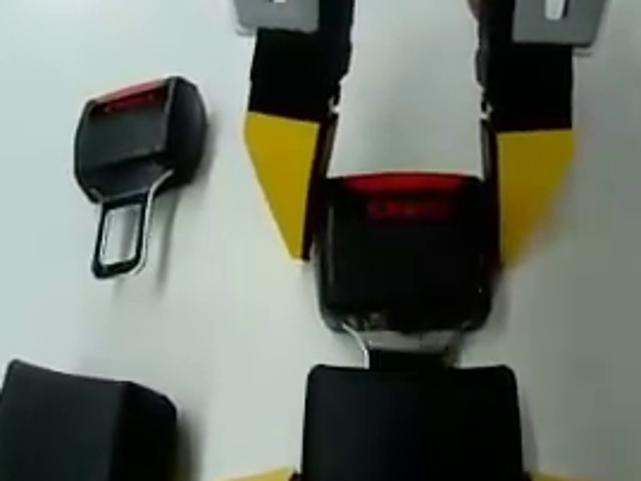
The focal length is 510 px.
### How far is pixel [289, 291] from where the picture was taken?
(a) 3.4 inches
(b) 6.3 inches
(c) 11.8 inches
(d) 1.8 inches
b

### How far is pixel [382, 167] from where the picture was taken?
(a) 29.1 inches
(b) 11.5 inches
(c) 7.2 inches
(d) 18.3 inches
c

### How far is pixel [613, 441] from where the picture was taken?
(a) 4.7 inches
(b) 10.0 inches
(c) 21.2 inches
a

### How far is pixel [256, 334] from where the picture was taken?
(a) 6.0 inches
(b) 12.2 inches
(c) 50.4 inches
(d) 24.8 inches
a

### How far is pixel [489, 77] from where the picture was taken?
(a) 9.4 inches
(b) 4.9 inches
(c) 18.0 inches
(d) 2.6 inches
b

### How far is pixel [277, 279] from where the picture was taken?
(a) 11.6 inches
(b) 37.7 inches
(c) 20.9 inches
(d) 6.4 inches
d

